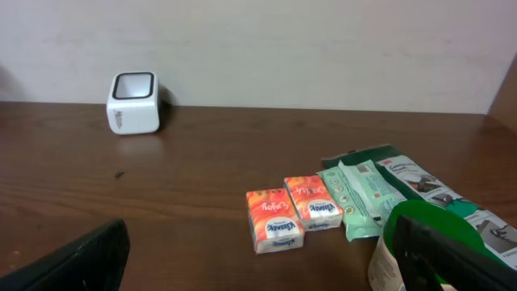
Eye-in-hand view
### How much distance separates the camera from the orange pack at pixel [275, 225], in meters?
0.281 meters.

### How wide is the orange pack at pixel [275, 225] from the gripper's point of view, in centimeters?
5.3 centimeters.

